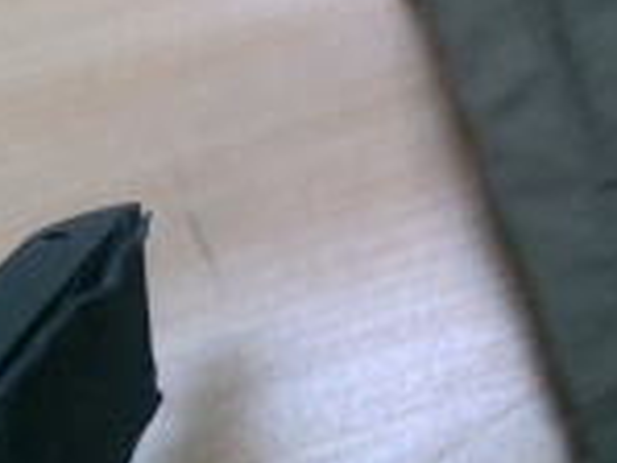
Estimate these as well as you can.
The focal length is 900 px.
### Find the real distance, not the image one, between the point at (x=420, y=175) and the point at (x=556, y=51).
About 1.1 inches.

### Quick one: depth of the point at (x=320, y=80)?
Around 5.4 inches.

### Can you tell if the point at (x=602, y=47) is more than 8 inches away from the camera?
no

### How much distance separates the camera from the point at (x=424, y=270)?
The point at (x=424, y=270) sits about 4.8 inches away.

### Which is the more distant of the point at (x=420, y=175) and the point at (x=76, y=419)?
Farther: the point at (x=420, y=175)

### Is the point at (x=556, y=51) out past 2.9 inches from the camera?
yes

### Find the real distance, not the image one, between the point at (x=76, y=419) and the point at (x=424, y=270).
Around 2.3 inches, point to point.

